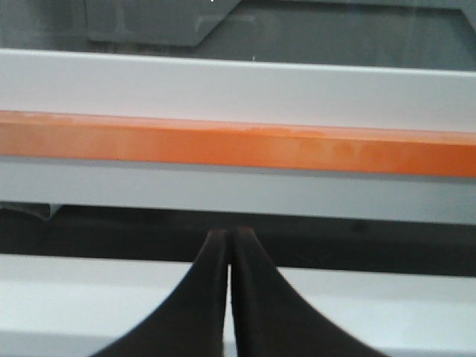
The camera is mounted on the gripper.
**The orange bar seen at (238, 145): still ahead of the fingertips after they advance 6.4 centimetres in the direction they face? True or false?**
True.

